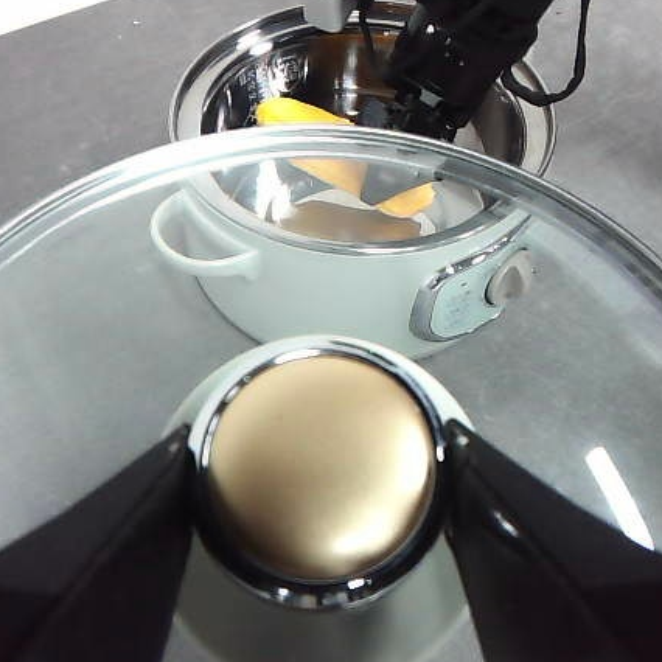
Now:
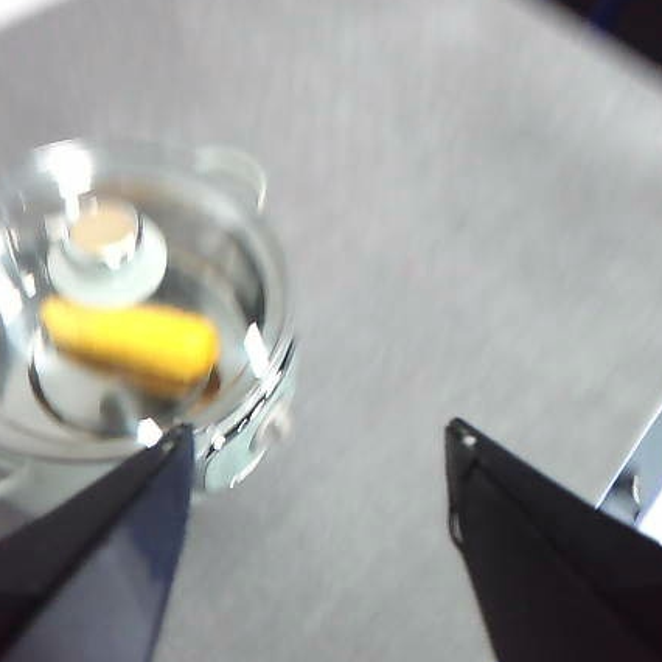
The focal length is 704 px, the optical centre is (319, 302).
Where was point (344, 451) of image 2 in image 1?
[585, 352]
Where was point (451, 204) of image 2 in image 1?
out of view
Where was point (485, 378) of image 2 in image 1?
out of view
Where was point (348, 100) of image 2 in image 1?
[627, 18]
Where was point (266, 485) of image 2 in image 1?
[489, 368]
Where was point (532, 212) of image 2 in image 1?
out of view
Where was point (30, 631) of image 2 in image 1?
on the gripper
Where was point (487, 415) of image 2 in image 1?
out of view
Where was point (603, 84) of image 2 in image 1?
out of view
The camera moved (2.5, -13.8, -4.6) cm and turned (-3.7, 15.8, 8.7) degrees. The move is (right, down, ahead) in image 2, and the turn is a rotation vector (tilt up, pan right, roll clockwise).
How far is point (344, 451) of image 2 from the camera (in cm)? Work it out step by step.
Same point in image 1: (585, 352)
Lens distortion: small
Without the rotation = (585, 352) rotated by (3.7, -15.8, -8.7) degrees = (381, 281)
Parallax in y = 281 - 451 = -170 px
Pixels from centre = 281 - 302 = -21 px
Depth = (focal length * move down - pixels from centre * move ahead) / parallax = (704 * (-13.8) - (-21) * (-4.6)) / (-170) = (-9715.2 - 96.6) / (-170) = -9811.8 / (-170) = 57.7 cm
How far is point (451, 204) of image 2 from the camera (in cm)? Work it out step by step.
Same point in image 1: out of view, so can't triangulate
Estimated depth: about 74.1 cm
